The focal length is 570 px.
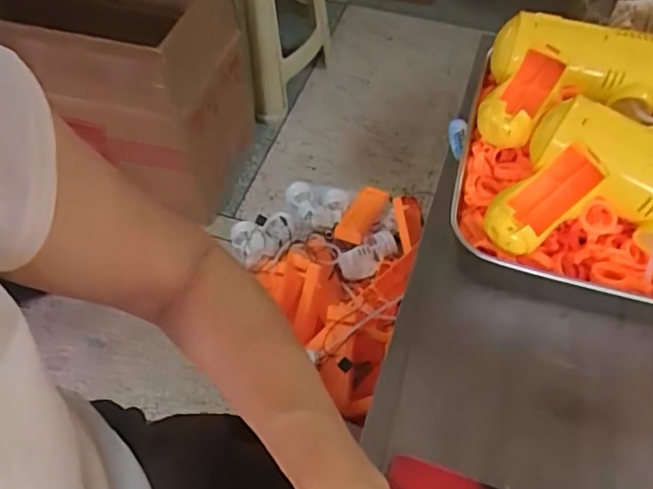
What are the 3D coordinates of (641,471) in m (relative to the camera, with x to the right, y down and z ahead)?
(0.193, 0.140, 0.340)

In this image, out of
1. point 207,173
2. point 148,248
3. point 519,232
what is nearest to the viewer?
point 148,248

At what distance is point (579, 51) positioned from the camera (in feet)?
1.405

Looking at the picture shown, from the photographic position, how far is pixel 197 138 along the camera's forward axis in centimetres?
124.4

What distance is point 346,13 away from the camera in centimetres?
176.5

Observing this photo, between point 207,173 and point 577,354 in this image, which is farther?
point 207,173

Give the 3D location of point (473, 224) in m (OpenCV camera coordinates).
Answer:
(0.107, -0.014, 0.410)

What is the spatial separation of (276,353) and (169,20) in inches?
45.88

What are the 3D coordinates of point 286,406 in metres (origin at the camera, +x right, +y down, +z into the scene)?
(-0.021, 0.084, 0.291)

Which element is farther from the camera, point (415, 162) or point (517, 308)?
point (415, 162)

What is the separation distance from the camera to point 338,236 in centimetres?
67.3

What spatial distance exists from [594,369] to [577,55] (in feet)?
0.760

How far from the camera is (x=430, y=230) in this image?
0.465 metres

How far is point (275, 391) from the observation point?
294 millimetres

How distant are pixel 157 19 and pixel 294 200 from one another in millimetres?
822

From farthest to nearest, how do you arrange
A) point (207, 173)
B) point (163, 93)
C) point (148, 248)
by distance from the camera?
point (207, 173), point (163, 93), point (148, 248)

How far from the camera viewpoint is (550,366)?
15.08 inches

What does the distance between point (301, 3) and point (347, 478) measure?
1641 mm

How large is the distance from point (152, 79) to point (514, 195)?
815 millimetres

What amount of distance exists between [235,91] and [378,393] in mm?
1027

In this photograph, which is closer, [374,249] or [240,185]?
[374,249]

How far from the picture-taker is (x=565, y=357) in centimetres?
38.5

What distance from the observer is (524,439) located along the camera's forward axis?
0.354 metres
